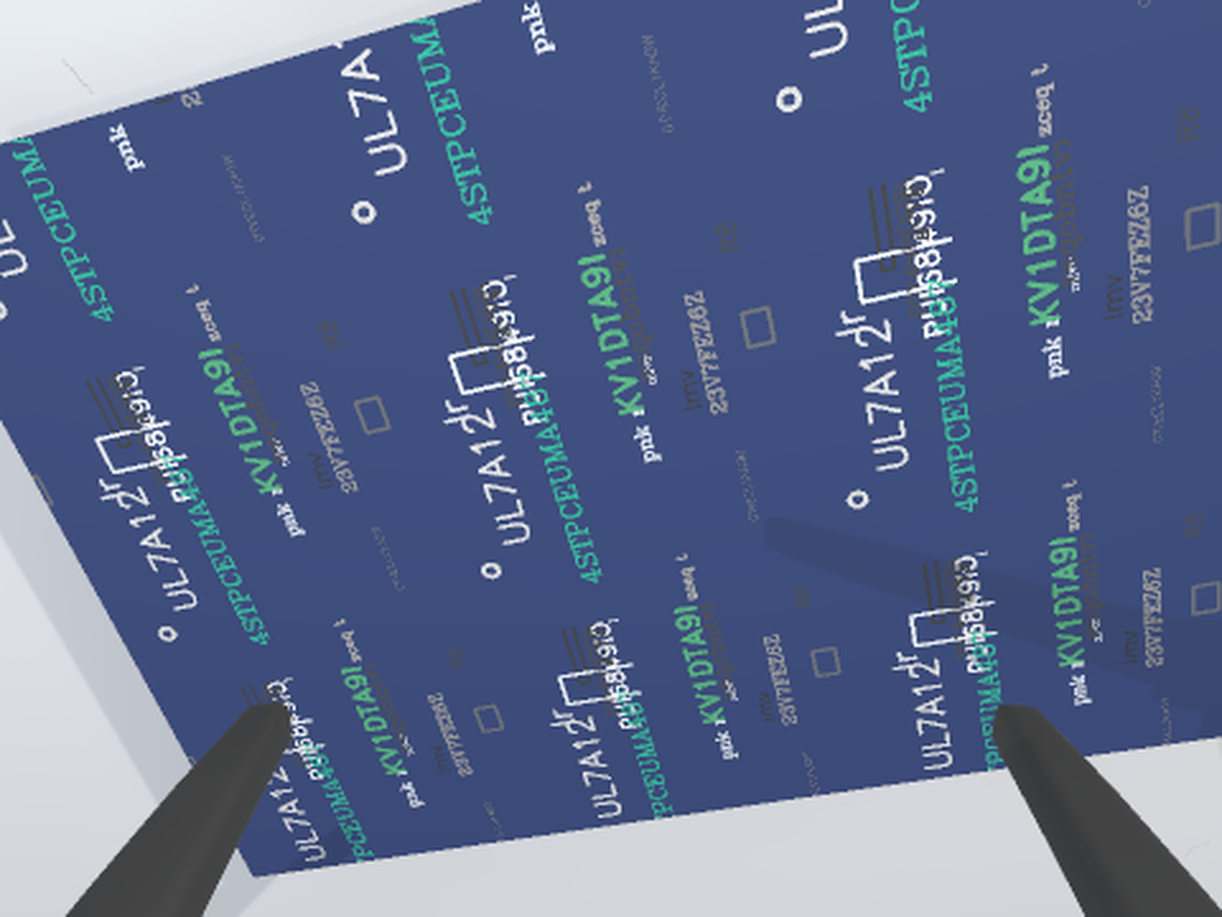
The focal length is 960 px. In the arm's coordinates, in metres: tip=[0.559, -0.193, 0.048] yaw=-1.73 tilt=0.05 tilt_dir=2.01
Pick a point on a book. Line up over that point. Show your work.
Book: pixel (714, 390)
Spot straight below the gripper: (653, 426)
Gap right in the image: about 0.011 m
Gap up in the image: about 0.007 m
Image right, in the arm's axes = (cos(yaw), sin(yaw)) = (cos(-1.73), sin(-1.73)) = (-0.159, -0.987)
Image up, in the arm's axes = (-sin(yaw), cos(yaw)) = (0.987, -0.159)
Move = gap right * image right + gap up * image up = 0.011 * (-0.159, -0.987) + 0.007 * (0.987, -0.159) = (0.005, -0.012) m
Target = tip + move = (0.559, -0.193) + (0.005, -0.012) = (0.564, -0.205) m
Length of the move = sqrt(0.005^2 + (-0.012)^2) = 0.013 m
Already lined up (within 0.02 m)? 0.013 < 0.02, so yes
